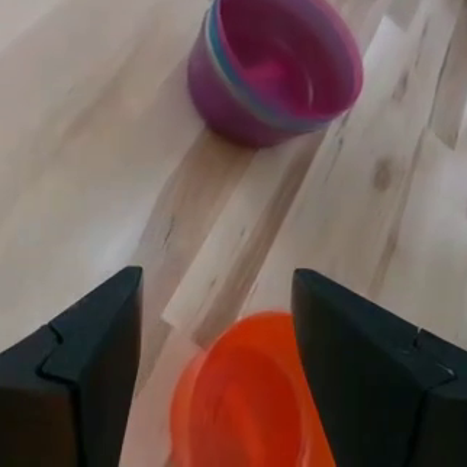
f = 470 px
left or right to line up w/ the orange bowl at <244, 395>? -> Right.
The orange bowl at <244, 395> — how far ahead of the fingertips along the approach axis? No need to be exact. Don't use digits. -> Fourteen centimetres.
